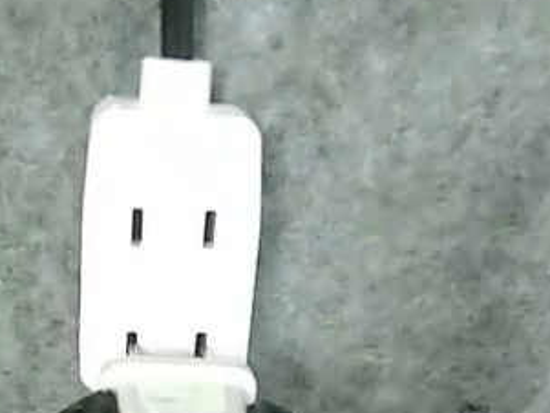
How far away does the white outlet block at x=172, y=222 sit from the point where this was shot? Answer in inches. I'd estimate 5.4 in.
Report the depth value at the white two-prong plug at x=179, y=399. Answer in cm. I'd estimate 13.0 cm.
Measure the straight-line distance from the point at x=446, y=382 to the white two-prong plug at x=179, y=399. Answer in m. About 0.069 m, straight-line.
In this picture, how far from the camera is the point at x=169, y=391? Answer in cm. Somewhere near 13.0 cm.
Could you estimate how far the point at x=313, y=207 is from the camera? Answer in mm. Maybe 167 mm.
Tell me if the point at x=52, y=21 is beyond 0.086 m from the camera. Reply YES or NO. YES
